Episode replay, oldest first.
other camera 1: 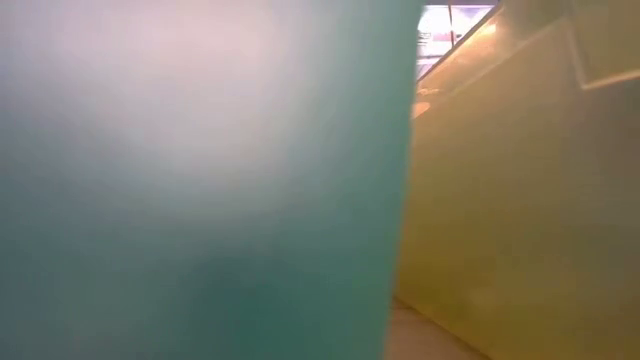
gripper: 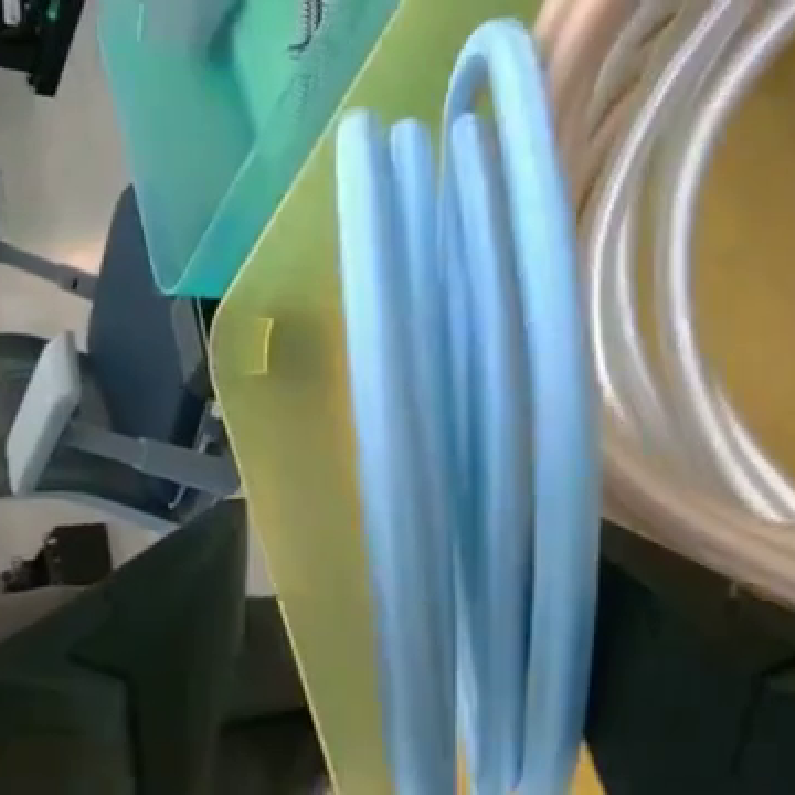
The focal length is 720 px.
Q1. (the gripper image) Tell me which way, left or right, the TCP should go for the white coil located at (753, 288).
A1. Relative to the gripper, the white coil located at (753, 288) is on the right.

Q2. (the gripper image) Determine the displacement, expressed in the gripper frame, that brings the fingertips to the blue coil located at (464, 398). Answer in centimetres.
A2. Getting the fingertips onto the blue coil located at (464, 398) requires moving 0.7 centimetres right, 2.7 centimetres up and 1.8 centimetres back.

